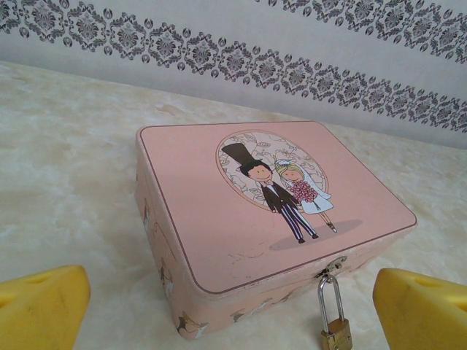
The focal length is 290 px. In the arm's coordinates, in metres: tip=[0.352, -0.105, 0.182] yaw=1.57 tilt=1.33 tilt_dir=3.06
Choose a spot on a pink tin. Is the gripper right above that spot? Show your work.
Pink tin: pixel (270, 205)
Spot straight below the gripper: below the image
Offset right in the image ≈ 0.060 m
Offset up in the image ≈ 0.123 m
Image right, in the arm's axes = (cos(yaw), sin(yaw)) = (cos(1.57), sin(1.57)) = (0.001, 1.000)
Image up, in the arm's axes = (-sin(yaw), cos(yaw)) = (-1.000, 0.001)
Move = offset right × image right + offset up × image up = 0.060 × (0.001, 1.000) + 0.123 × (-1.000, 0.001) = (-0.123, 0.060) m
New position = tip + move = (0.352, -0.105) + (-0.123, 0.060) = (0.229, -0.045) m
Distance to move = √((-0.123)² + 0.060²) = 0.137 m
Lined up (within 0.02 m)? 0.137 ≥ 0.02, so no
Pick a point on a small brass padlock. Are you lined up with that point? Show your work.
Small brass padlock: pixel (334, 327)
Spot straight below the gripper: below the image
Offset right in the image ≈ 0.139 m
Offset up in the image ≈ 0.055 m
Image right, in the arm's axes = (cos(yaw), sin(yaw)) = (cos(1.57), sin(1.57)) = (0.001, 1.000)
Image up, in the arm's axes = (-sin(yaw), cos(yaw)) = (-1.000, 0.001)
Move = offset right × image right + offset up × image up = 0.139 × (0.001, 1.000) + 0.055 × (-1.000, 0.001) = (-0.055, 0.139) m
New position = tip + move = (0.352, -0.105) + (-0.055, 0.139) = (0.297, 0.034) m
Distance to move = √((-0.055)² + 0.139²) = 0.149 m
Lined up (within 0.02 m)? 0.149 ≥ 0.02, so no
